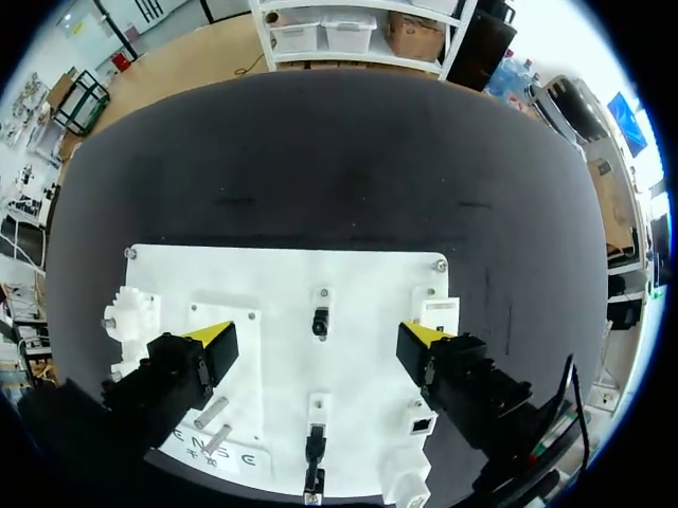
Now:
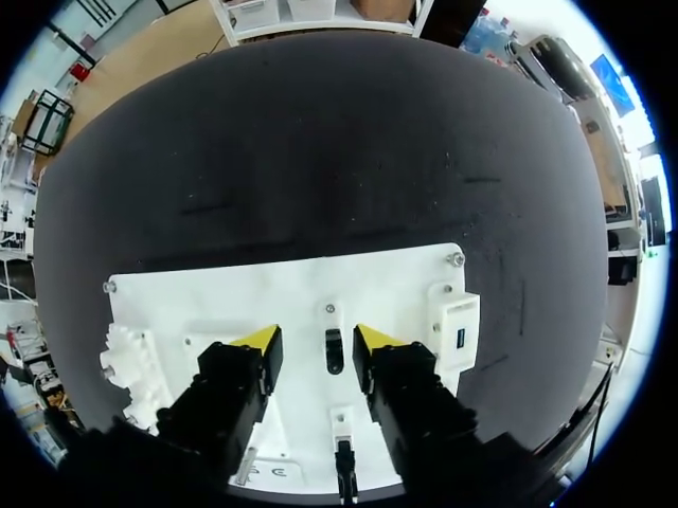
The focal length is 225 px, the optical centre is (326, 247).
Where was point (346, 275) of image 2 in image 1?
[341, 267]
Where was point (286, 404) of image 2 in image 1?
[268, 383]
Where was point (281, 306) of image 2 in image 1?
[280, 286]
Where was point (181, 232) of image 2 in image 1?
[207, 215]
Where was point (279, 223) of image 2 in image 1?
[291, 219]
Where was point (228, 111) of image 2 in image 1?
[262, 123]
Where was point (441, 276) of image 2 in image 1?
[425, 280]
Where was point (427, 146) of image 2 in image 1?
[425, 170]
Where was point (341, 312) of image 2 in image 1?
[333, 298]
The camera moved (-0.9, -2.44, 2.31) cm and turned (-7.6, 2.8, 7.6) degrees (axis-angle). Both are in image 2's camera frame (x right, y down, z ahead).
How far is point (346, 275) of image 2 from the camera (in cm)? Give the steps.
In image 1: (341, 267)
Lens distortion: small
Corrected for the turn = (341, 267) rotated by (7.6, -2.8, -7.6) degrees = (331, 236)
Shift in y = 236 - 275 = -39 px
Pixels from centre = 236 - 247 = -11 px
Depth = (focal length * move down - pixels from centre * move ahead) / shift = (225 * (-2.44) - (-11) * 2.31) / (-39) = (-549 - (-25.41)) / (-39) = -523.59 / (-39) = 13.4 cm
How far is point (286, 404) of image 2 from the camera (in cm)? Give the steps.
In image 1: (268, 383)
Lens distortion: too large to triangulate
Depth ~ 12.9 cm
